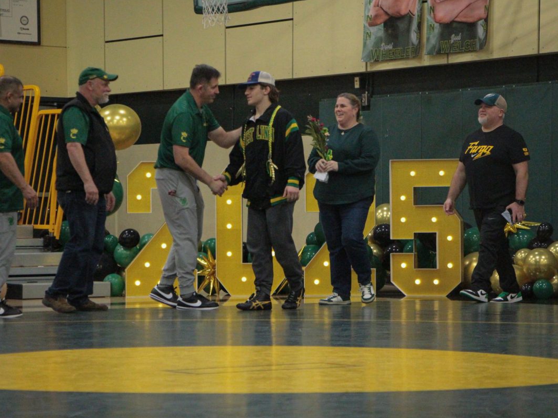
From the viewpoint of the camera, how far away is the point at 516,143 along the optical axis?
48.4ft

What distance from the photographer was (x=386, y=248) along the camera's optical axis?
58.7 ft

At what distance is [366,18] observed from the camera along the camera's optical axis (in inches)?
872

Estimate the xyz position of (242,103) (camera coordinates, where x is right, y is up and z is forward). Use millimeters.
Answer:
(-508, 1491, 24783)

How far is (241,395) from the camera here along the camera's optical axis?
5881mm

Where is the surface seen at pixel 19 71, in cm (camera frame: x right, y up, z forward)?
(-392, 208, 2655)

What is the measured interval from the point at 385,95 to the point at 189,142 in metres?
9.56

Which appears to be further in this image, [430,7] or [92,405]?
[430,7]

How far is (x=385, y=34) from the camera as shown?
2188 centimetres

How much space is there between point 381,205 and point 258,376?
40.9 feet

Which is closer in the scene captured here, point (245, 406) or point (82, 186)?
point (245, 406)

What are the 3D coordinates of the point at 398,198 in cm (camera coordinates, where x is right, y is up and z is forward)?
(112, 10, 1650)

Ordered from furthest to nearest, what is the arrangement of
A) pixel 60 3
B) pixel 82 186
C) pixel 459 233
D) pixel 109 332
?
pixel 60 3 → pixel 459 233 → pixel 82 186 → pixel 109 332

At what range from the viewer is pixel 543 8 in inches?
785

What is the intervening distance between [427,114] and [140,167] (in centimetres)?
560

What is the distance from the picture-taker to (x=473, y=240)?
17.6 meters

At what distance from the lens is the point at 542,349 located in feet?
27.8

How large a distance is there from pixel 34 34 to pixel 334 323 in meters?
16.6

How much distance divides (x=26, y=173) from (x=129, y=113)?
1603mm

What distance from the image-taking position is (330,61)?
2311cm

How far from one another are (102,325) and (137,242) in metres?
8.25

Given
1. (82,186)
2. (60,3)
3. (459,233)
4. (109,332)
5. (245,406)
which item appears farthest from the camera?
(60,3)
